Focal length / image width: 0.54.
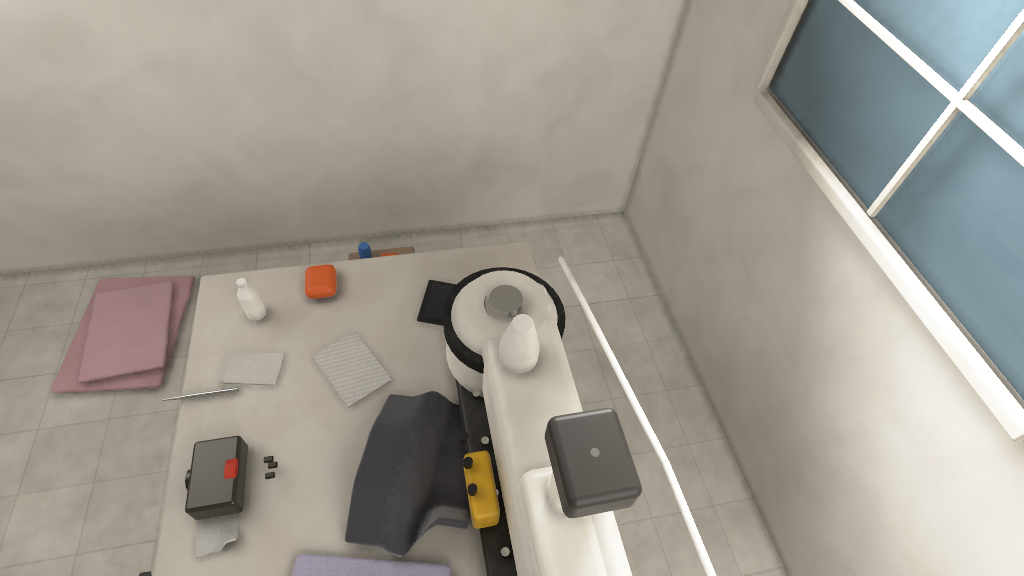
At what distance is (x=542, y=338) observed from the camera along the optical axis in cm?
177.4

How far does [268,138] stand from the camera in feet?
9.210

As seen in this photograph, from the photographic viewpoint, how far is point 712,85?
2.558 m

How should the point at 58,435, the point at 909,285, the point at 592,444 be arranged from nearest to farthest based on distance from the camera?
1. the point at 592,444
2. the point at 909,285
3. the point at 58,435

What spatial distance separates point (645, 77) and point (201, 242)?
2.625m

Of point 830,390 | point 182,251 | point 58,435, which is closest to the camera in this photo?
point 830,390

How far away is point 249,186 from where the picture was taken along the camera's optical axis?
3009mm

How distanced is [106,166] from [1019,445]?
3625 mm

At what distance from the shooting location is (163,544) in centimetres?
165.7

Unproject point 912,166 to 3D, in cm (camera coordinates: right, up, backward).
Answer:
(110.0, 33.4, -156.1)

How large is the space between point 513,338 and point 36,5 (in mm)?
2254

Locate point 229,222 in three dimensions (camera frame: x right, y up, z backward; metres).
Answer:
(-1.577, 0.366, -3.173)

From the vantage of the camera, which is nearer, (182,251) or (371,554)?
(371,554)

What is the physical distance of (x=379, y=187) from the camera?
10.470ft

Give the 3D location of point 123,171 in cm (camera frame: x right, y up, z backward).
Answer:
(-190.7, 57.2, -279.0)

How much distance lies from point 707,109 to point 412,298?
1602mm

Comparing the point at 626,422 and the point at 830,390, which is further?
the point at 626,422

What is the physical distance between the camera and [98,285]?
309.5 centimetres

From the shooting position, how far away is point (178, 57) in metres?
2.416

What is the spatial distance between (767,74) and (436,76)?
1.465m

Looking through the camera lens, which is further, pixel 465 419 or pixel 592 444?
pixel 465 419

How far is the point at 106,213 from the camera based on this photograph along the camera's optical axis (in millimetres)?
2963

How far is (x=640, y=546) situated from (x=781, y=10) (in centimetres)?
221.4
